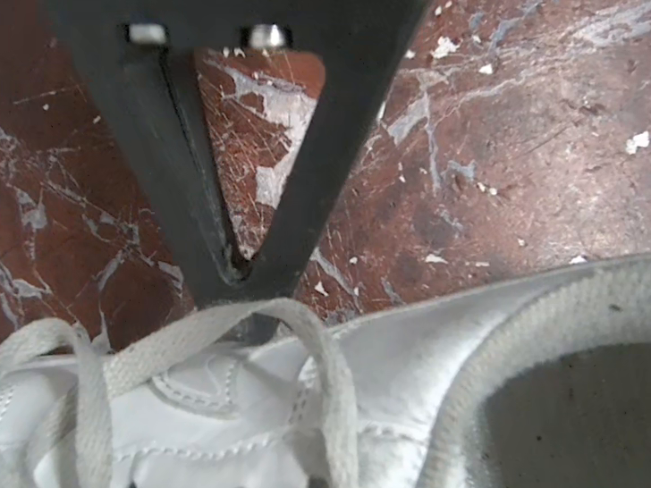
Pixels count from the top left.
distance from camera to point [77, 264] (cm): 19.4
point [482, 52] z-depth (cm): 21.2
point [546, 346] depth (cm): 11.4
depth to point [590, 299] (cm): 11.5
